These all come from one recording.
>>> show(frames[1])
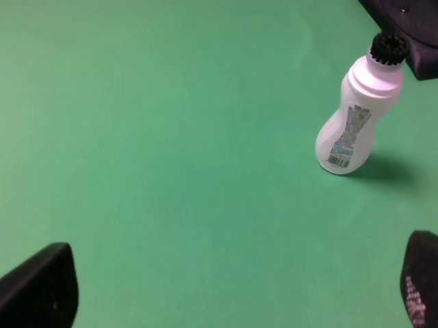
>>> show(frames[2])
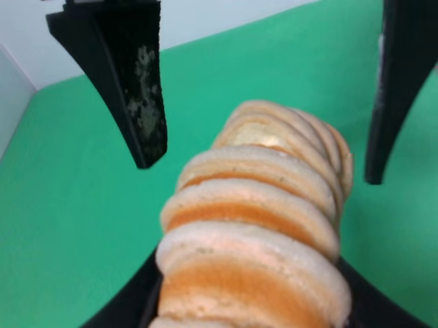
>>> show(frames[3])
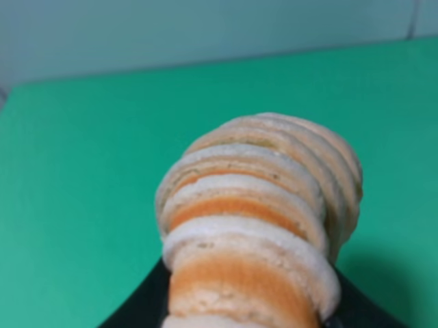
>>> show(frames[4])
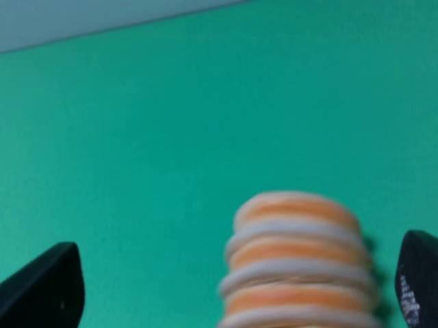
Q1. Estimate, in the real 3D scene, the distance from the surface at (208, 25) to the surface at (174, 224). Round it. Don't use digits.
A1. Nineteen centimetres

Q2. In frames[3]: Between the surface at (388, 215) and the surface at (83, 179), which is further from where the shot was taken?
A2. The surface at (83, 179)

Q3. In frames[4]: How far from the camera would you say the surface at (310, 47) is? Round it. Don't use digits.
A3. Thirty-one centimetres

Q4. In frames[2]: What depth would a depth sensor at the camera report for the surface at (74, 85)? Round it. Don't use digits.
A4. Sixty centimetres

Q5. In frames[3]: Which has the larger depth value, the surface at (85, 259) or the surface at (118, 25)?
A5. The surface at (118, 25)

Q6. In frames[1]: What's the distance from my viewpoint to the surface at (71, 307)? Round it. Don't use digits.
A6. Ten centimetres

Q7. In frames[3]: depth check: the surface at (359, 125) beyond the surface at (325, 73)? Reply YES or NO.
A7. NO

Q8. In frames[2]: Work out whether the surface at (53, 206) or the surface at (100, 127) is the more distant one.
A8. The surface at (100, 127)

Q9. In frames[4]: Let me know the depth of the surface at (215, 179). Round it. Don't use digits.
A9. Twenty-six centimetres

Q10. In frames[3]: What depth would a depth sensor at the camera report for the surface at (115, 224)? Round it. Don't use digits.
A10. Thirty centimetres

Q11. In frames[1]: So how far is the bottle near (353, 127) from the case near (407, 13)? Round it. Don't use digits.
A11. Twenty centimetres

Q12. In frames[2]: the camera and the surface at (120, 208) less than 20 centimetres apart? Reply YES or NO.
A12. NO

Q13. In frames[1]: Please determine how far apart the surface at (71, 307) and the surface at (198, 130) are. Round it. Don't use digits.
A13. Thirty-one centimetres

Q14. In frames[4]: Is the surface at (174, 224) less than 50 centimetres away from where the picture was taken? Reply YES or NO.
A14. YES

